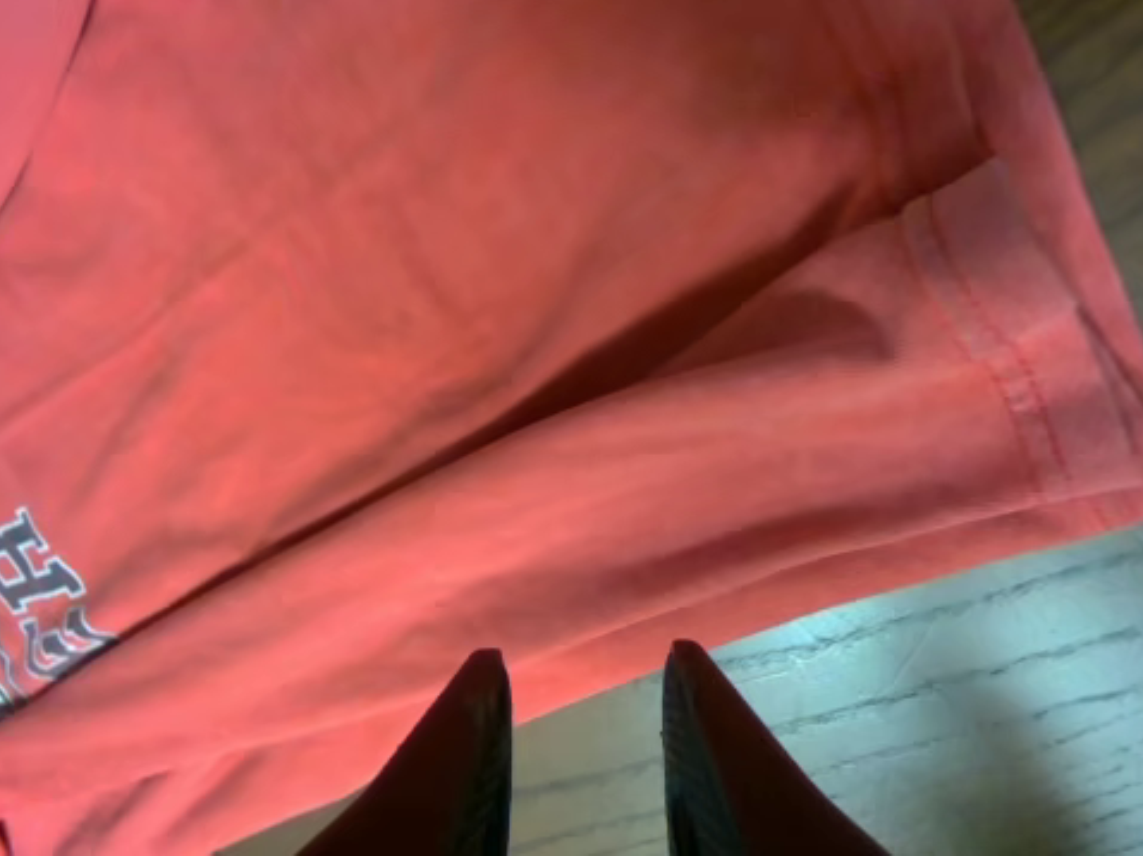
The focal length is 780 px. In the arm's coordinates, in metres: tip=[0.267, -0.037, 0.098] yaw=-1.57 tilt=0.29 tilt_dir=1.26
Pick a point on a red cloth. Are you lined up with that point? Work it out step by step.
Red cloth: pixel (414, 328)
Going straight down, the gripper lands at: (694, 439)
Error right in the image: about -0.078 m
Error up in the image: about 0.019 m
Image right, in the arm's axes = (cos(yaw), sin(yaw)) = (cos(-1.57), sin(-1.57)) = (0.001, -1.000)
Image up, in the arm's axes = (-sin(yaw), cos(yaw)) = (1.000, 0.001)
Move = error right * image right + error up * image up = -0.078 * (0.001, -1.000) + 0.019 * (1.000, 0.001) = (0.019, 0.078) m
Target = tip + move = (0.267, -0.037) + (0.019, 0.078) = (0.286, 0.041) m
Length of the move = sqrt(0.019^2 + 0.078^2) = 0.080 m
Lined up (within 0.02 m)? 0.080 >= 0.02, so no
